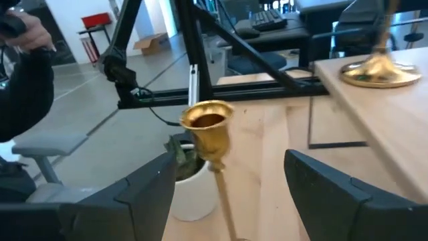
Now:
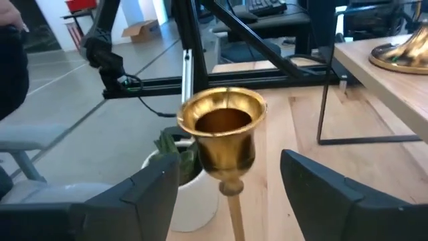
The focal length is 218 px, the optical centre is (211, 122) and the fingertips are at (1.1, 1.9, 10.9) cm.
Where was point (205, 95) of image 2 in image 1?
[197, 105]
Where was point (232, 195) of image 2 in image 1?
[217, 172]
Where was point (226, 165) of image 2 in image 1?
[210, 149]
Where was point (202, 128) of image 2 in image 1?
[195, 125]
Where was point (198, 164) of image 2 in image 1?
[200, 161]
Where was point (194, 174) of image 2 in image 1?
[197, 170]
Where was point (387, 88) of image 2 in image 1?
[347, 100]
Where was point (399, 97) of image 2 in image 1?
[354, 107]
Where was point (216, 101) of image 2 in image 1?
[204, 109]
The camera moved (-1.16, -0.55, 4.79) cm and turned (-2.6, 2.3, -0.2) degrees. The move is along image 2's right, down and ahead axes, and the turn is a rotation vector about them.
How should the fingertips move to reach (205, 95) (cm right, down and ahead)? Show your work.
Match in image 1: (197, 105)
Lens distortion: small
Corrected for the turn = (197, 105) rotated by (2.6, -2.3, 0.2) degrees = (188, 95)
Shift in x = 188 - 205 = -17 px
Pixels from centre = 188 - 211 = -23 px
Depth = (focal length × move right - pixels from centre × move ahead) / shift = (218 × (-1.16) - (-23) × 4.79) / (-17) = (-252.88 - (-110.17)) / (-17) = -142.71 / (-17) = 8.4 cm
Right of the camera = (x - centre x) × depth / focal length = (205 - 211) × 8.4 / 218 = -0.2 cm
Down from the camera = (y - centre y) × depth / focal length = (95 - 122) × 8.4 / 218 = -1.0 cm
Offset = (right, down, depth) - fingertips = (-0.2, -1.0, 8.4) - (1.1, 1.9, 10.9) = (-1.3, -2.9, -2.5) cm
Between the fingers? no
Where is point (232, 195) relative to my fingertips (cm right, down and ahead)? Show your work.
Match in image 1: (217, 172)
Lens distortion: small
Corrected for the turn = (217, 172) rotated by (2.6, -2.3, 0.2) degrees = (208, 162)
Shift in y = 162 - 195 = -33 px
Pixels from centre = 162 - 122 = 40 px
Depth = (focal length × move down - pixels from centre × move ahead) / shift = (218 × (-0.55) - 40 × 4.79) / (-33) = (-119.9 - 191.6) / (-33) = -311.5 / (-33) = 9.4 cm
Right of the camera = (x - centre x) × depth / focal length = (232 - 211) × 9.4 / 218 = 0.9 cm
Down from the camera = (y - centre y) × depth / focal length = (195 - 122) × 9.4 / 218 = 3.1 cm
Offset = (right, down, depth) - fingertips = (0.9, 3.1, 9.4) - (1.1, 1.9, 10.9) = (-0.2, 1.2, -1.5) cm
Between the fingers? yes
